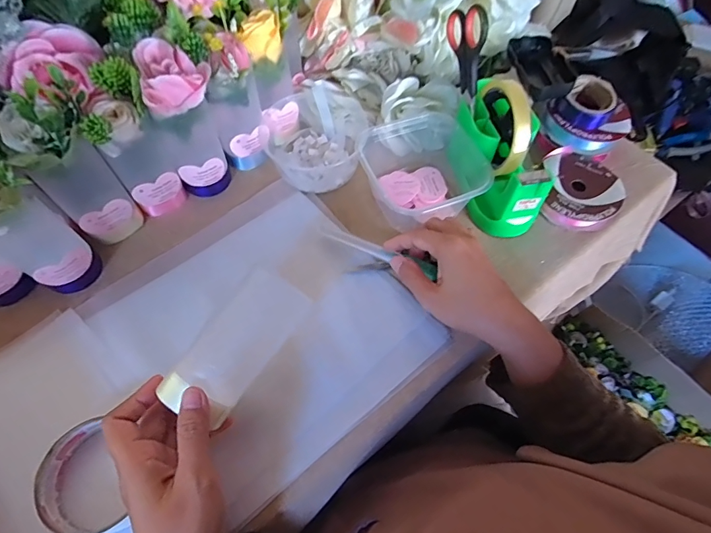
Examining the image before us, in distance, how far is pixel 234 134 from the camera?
17.77 inches

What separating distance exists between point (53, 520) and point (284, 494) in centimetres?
16.0

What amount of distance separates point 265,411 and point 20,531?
18.3 cm

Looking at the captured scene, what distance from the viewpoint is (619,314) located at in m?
0.934

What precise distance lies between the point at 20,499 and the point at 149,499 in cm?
13.4

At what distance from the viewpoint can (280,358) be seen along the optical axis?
35.2 centimetres

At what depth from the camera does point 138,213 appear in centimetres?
43.4

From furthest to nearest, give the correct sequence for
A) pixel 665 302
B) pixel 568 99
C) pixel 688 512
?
pixel 665 302
pixel 568 99
pixel 688 512

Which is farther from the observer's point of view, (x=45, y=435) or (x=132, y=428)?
(x=45, y=435)

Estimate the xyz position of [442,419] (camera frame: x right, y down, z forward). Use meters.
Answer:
(0.101, 0.177, 0.467)

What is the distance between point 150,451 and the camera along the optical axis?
26.5cm

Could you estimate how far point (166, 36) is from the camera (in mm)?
373

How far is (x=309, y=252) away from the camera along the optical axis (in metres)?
0.431

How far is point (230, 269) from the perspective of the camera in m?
0.420

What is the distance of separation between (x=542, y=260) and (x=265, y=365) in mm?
295

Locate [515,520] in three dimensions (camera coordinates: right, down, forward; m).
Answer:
(0.101, 0.161, 0.252)

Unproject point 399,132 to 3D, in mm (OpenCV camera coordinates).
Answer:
(51, -152, 476)

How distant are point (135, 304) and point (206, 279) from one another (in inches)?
2.62

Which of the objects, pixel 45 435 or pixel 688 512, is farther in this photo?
pixel 45 435

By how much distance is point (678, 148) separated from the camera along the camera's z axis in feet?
2.648

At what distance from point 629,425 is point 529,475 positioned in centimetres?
12.9

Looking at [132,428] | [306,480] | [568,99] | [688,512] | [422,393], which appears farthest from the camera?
[568,99]

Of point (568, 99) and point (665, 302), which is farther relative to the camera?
point (665, 302)
